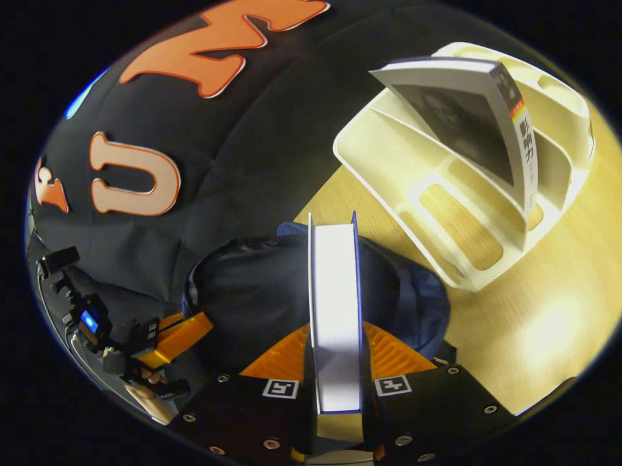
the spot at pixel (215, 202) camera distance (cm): 53.5
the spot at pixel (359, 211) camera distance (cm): 44.3
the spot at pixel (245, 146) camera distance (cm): 43.0
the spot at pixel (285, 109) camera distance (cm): 38.0
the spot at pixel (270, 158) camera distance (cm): 47.6
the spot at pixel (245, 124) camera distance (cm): 38.5
